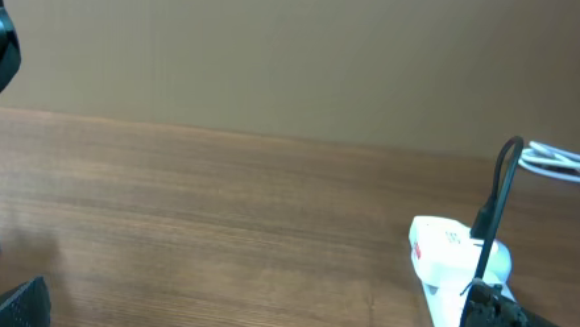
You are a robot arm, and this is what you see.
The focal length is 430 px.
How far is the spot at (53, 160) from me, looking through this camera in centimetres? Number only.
50.7
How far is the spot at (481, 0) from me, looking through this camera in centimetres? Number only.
54.6
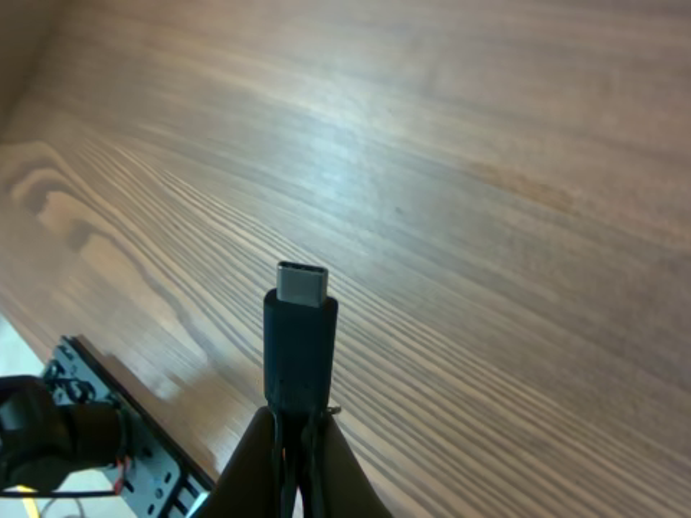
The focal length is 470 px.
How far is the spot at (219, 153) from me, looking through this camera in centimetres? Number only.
50.9
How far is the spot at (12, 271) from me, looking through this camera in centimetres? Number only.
62.3
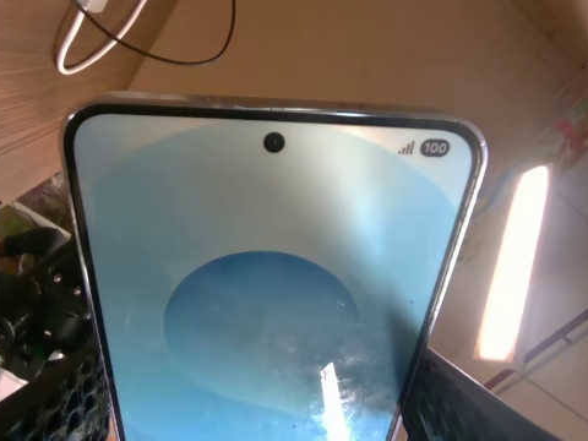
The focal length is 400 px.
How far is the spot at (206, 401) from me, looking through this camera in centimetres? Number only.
9.1
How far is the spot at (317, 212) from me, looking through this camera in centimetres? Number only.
7.3
